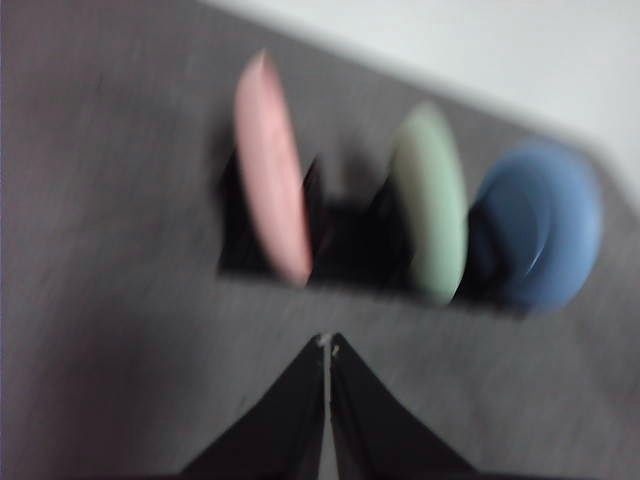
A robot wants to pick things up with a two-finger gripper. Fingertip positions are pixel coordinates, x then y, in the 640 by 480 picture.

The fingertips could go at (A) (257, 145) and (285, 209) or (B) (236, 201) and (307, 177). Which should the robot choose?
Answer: B

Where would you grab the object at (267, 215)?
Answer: [[226, 149], [307, 178]]

